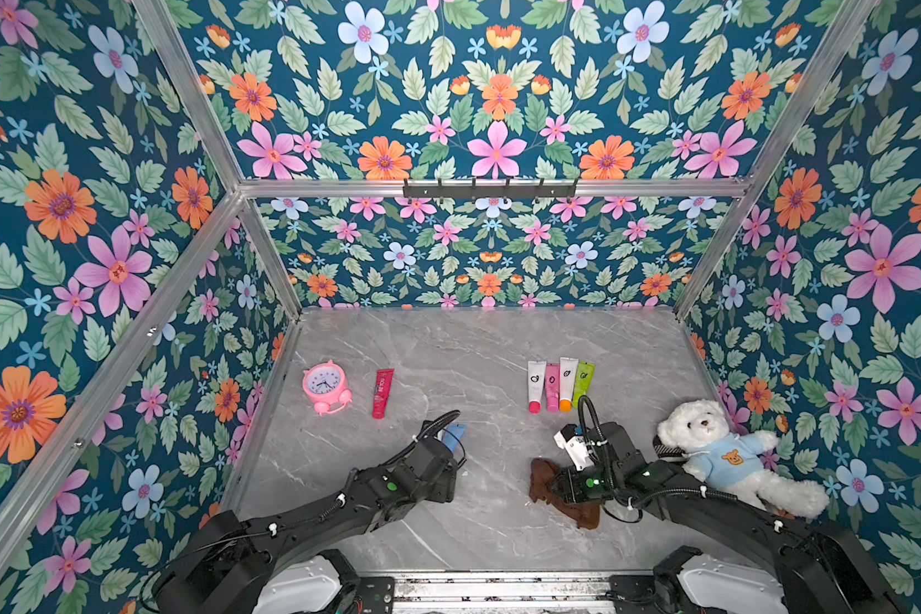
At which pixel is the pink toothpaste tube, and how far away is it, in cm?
(552, 377), 105.0 cm
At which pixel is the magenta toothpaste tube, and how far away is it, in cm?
(384, 378), 105.5 cm
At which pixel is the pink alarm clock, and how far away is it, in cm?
(325, 383), 102.2 cm
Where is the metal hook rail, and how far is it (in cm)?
(440, 190), 93.4 cm
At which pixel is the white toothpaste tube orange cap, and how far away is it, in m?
(568, 367), 1.073 m
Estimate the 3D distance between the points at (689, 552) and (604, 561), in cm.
18.2
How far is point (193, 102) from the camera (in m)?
0.790
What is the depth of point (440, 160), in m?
0.908
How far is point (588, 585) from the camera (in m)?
0.768
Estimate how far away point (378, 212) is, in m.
1.013
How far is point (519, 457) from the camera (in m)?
0.932
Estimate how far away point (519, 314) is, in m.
1.211
